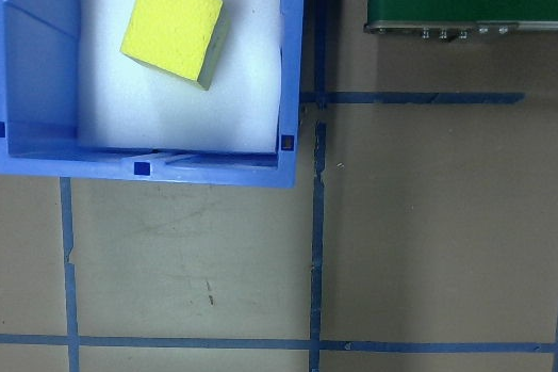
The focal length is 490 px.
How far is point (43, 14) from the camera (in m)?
0.359
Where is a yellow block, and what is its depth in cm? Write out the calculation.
Position in the image: (173, 41)
Opposite edges: (132, 14), (211, 42)
Size in pixels = sqrt((211 - 132)^2 + (42 - 14)^2) = 84 px
Physical size: about 6.0 cm
Depth = focal length * physical size / size in pixels = 490 * 6.0 / 84 = 35.0 cm
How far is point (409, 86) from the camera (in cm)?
45.1
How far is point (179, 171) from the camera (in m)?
0.325
